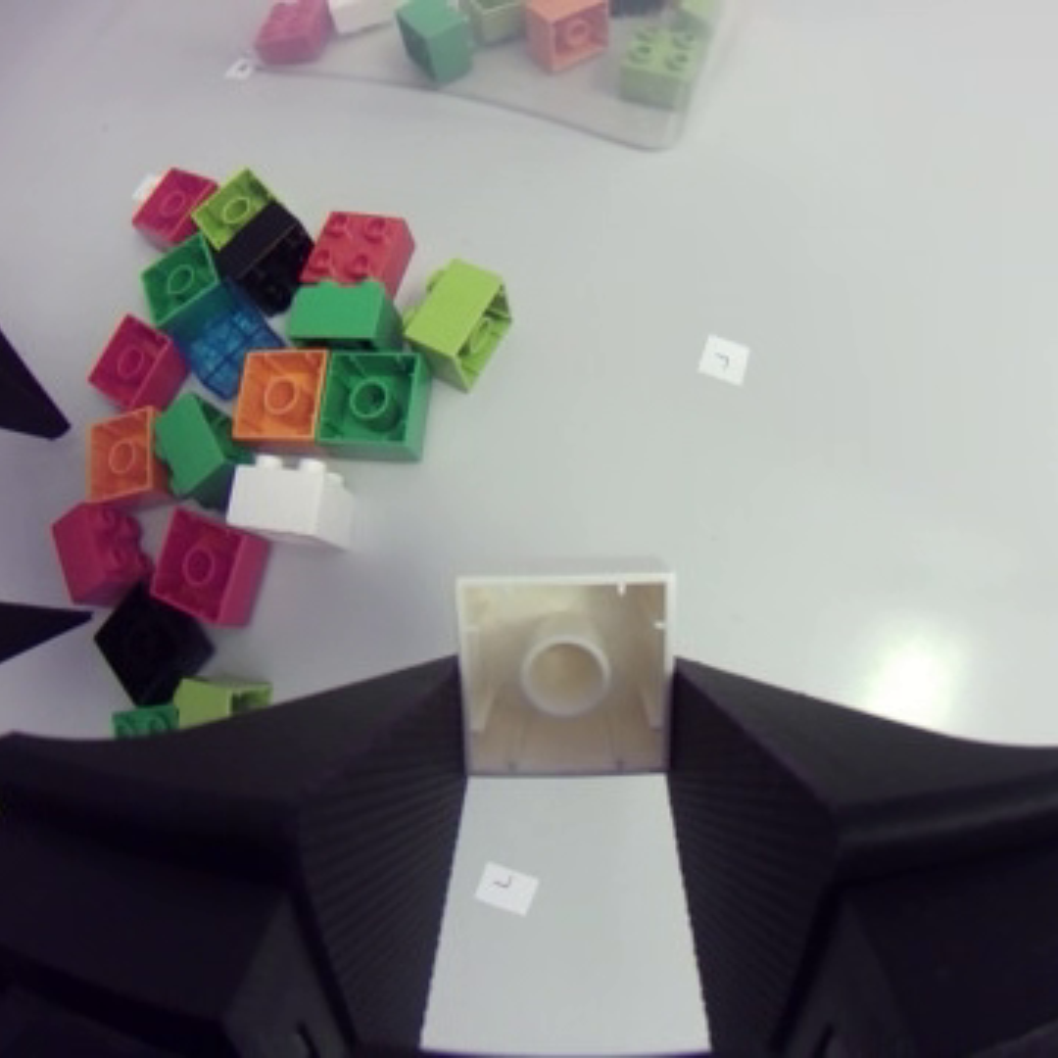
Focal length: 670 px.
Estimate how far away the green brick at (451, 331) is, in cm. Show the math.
Physical span ≈ 3.4 cm
Opposite edges: (433, 364), (486, 273)
Span in pixels = sqrt((486 - 433)^2 + (364 - 273)^2) = 105 px
Distance from the camera = focal length * physical span / span in pixels = 670 * 3.4 / 105 = 21.7 cm
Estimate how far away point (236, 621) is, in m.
0.198
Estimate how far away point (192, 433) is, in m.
0.193
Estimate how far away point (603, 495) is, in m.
0.219
